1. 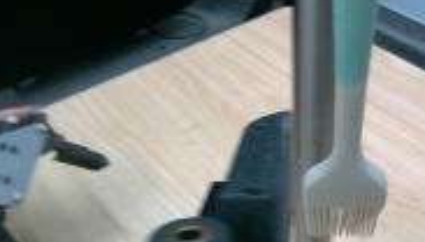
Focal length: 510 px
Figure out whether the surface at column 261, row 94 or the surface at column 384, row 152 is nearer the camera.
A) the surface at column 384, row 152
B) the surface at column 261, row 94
A
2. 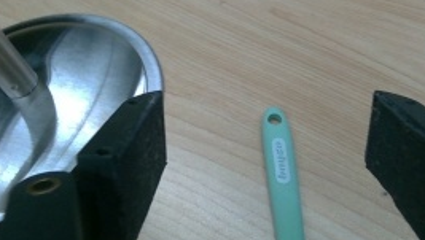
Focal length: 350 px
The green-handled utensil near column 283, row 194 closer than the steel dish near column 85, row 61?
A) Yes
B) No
A
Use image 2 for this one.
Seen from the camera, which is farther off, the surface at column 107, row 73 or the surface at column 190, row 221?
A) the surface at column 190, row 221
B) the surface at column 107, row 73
B
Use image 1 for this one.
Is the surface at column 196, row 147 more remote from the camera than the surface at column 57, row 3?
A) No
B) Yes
A
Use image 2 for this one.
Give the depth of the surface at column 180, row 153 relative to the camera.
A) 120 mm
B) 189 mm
B
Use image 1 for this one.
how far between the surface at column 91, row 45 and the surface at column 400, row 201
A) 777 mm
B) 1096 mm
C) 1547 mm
C
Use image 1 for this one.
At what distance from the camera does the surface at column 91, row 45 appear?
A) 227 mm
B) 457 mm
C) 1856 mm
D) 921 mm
C
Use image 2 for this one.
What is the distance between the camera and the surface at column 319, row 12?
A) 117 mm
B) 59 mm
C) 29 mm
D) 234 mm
D
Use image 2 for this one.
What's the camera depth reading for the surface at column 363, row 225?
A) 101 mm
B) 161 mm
B
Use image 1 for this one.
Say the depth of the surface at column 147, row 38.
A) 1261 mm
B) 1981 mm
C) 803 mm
B
